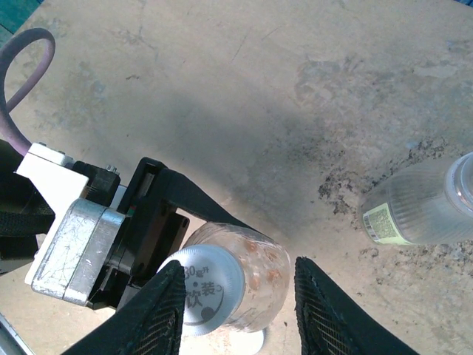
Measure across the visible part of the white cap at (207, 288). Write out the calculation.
Real size: about 3.0 cm
Edges: (192, 245), (220, 324)
Size in the image = sqrt((220 - 192)^2 + (324 - 245)^2) = 84 px
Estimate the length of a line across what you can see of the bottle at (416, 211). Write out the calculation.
Real size: about 5.8 cm
Edges: (416, 164), (417, 243)
Size in the image = sqrt((417 - 416)^2 + (243 - 164)^2) = 79 px
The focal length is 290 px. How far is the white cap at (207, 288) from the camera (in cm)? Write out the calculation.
Depth = focal length * real size / size in the image = 290 * 3.0 / 84 = 10.4 cm
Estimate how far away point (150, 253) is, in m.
0.184
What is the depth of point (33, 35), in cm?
18.2
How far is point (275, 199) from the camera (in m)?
0.364
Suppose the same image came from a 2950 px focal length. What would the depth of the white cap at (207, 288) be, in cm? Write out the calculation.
Depth = focal length * real size / size in the image = 2950 * 3.0 / 84 = 105.4 cm
